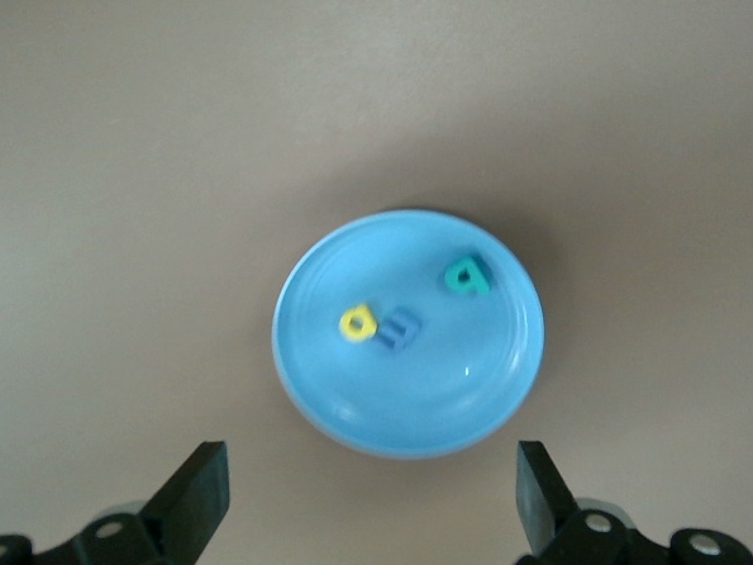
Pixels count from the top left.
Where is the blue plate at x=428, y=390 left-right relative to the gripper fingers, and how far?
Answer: Something like 2.8 cm to the right.
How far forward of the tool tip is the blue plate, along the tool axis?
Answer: 22.3 cm along the approach axis.
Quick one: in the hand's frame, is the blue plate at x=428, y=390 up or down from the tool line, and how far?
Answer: It's 5.6 cm down.
